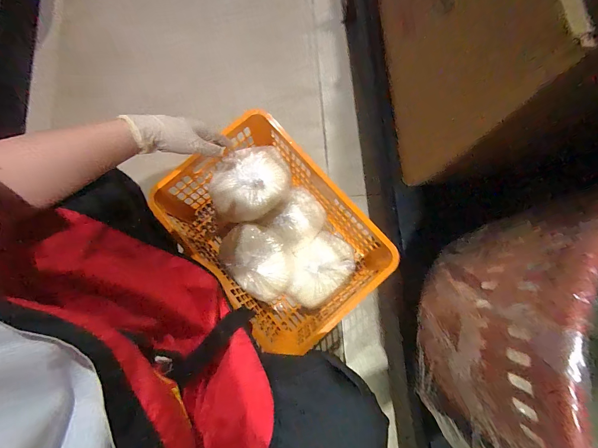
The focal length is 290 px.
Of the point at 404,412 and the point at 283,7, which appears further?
the point at 283,7

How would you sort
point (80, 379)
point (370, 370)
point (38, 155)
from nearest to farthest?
point (80, 379) → point (38, 155) → point (370, 370)

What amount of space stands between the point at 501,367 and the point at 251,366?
316 mm

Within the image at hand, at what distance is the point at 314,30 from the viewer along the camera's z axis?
902mm

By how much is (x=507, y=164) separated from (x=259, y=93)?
2.493ft

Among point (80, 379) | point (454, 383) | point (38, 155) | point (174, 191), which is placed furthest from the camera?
point (174, 191)

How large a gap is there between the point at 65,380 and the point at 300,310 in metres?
0.578

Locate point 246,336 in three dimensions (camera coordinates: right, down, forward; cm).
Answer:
(-8.5, 18.3, 47.6)

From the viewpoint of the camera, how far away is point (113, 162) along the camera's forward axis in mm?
403

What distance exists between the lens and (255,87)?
996mm

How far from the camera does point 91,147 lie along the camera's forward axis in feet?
1.219

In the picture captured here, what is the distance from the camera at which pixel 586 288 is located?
0.762 ft

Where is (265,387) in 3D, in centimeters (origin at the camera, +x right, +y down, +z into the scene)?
(-4.6, 22.4, 40.1)

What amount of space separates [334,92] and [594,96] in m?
0.578

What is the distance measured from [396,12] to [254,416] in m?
0.888

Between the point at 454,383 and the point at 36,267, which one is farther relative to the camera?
the point at 454,383

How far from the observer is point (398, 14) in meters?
0.720

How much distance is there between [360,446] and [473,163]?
1.846 ft

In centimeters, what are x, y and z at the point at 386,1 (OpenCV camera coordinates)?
(21.9, -55.6, 73.4)

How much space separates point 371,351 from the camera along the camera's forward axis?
73.3cm

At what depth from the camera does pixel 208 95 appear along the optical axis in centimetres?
97.5

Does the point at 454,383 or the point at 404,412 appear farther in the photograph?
the point at 404,412

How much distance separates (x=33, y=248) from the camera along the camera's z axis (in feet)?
1.180
